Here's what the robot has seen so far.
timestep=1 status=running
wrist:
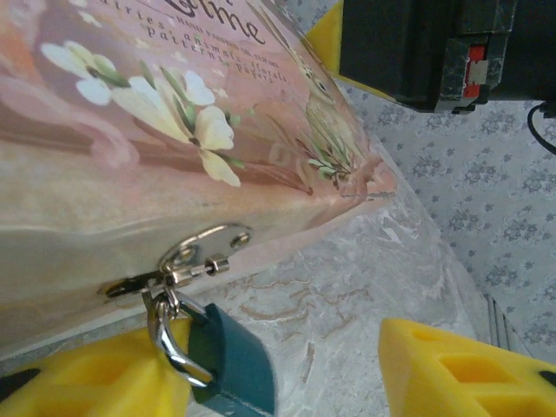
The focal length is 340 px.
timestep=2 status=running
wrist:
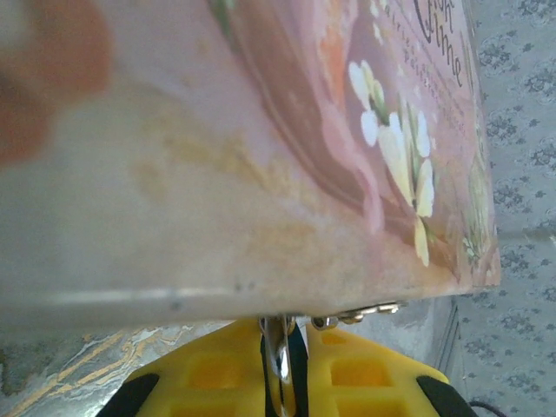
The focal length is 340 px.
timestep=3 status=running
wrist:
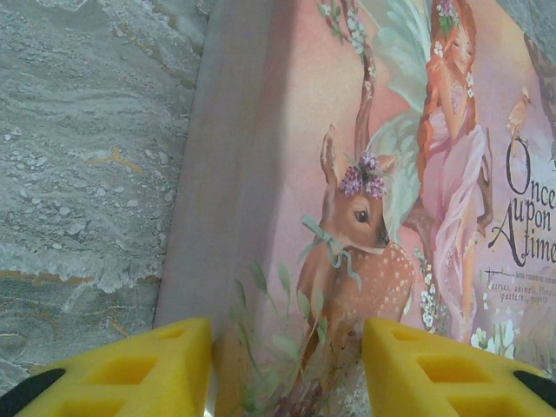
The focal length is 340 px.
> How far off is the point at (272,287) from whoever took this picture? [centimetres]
7.9
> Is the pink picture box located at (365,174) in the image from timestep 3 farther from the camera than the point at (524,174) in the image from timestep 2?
no
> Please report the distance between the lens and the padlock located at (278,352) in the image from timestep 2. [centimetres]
6.7
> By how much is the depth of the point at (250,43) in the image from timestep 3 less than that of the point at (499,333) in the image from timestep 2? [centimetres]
51.9
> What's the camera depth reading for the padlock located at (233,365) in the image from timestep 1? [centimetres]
7.5
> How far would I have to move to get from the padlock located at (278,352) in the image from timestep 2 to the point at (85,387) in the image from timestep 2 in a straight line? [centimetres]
6.6
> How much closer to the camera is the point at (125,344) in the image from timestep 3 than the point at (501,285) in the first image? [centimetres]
52.4
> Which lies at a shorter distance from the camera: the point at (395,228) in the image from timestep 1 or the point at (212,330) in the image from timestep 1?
point at (212,330) in the image from timestep 1
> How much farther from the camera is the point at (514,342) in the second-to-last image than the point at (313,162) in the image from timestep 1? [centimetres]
51.3
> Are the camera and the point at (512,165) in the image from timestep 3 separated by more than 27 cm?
no
